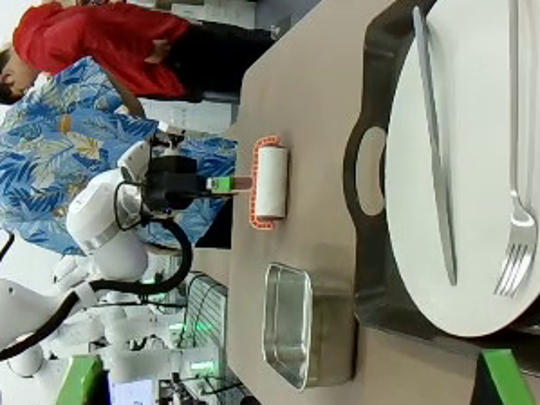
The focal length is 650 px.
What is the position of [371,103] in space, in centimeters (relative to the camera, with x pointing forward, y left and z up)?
(61.3, -9.6, 9.4)

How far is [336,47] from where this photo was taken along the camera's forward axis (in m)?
0.788

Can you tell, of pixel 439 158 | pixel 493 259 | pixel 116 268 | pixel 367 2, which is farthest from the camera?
pixel 116 268

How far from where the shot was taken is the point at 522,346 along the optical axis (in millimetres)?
385

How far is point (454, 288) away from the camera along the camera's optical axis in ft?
1.503

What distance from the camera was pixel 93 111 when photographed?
1.790m

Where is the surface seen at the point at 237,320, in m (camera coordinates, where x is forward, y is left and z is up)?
(1.206, 0.062, -0.221)

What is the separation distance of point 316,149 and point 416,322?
1.171 ft

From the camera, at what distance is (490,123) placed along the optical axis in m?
0.426

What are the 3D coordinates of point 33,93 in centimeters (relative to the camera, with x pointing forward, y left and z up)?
(175.8, 67.6, 30.7)

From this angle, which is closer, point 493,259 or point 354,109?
point 493,259

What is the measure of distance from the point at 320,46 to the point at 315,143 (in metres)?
0.132

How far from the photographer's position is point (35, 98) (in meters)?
1.749

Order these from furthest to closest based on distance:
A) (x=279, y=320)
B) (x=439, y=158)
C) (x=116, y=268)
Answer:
(x=116, y=268) → (x=279, y=320) → (x=439, y=158)

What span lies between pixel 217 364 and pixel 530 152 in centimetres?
192.3

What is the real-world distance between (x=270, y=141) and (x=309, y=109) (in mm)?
99

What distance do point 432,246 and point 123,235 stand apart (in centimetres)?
71.4

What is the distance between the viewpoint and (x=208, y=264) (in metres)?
2.608

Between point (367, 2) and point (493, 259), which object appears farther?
point (367, 2)

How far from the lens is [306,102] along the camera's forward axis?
889mm

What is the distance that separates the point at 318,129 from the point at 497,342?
469mm

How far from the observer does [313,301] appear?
637 millimetres

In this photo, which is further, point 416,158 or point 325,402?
point 325,402
